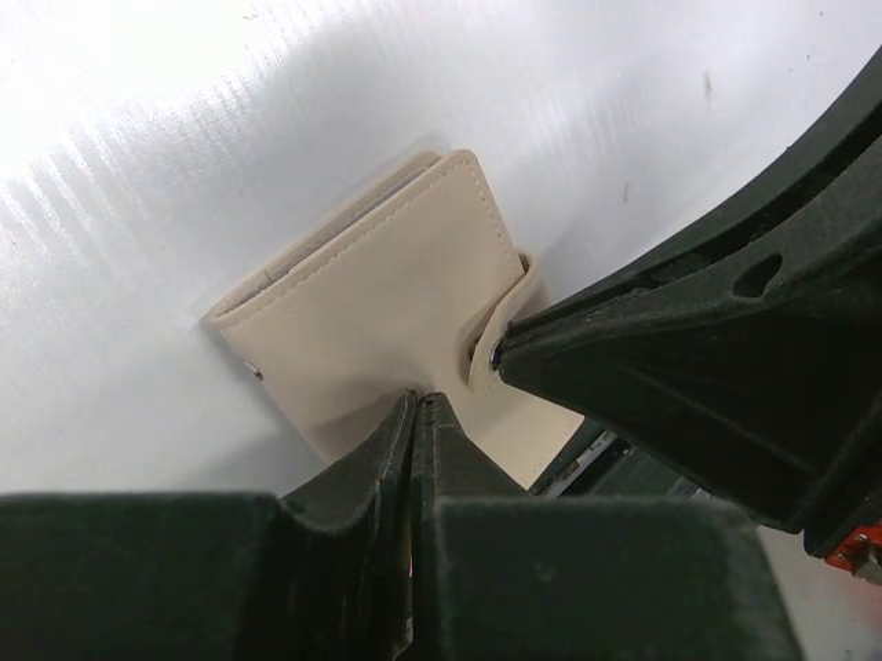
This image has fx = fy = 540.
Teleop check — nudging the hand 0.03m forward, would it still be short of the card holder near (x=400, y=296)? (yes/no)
no
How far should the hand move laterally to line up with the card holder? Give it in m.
left by 0.005
